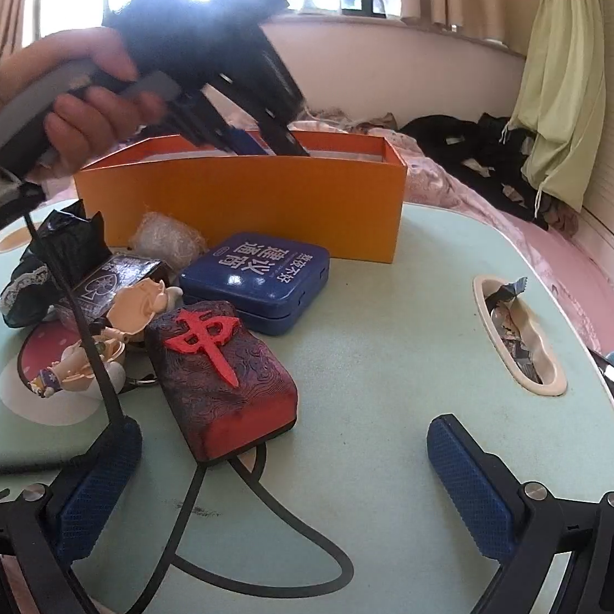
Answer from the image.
The segment joining the orange box near <338, 200> and the dark red-marked pack near <231, 396> has a length of 14.1 centimetres.
Out of the dark red-marked pack near <231, 396> and the orange box, the one further from the camera is the orange box.
The real width of the dark red-marked pack near <231, 396> is roughly 3.8 centimetres.
